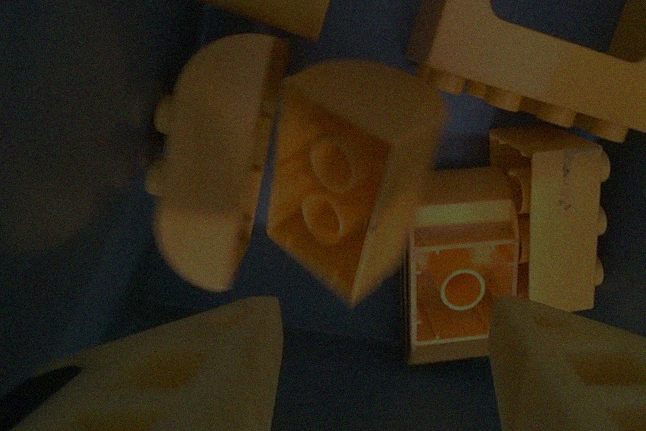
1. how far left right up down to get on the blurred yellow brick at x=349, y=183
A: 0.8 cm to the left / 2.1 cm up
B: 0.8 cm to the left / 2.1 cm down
A
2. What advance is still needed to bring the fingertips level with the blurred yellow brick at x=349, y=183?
1.9 cm
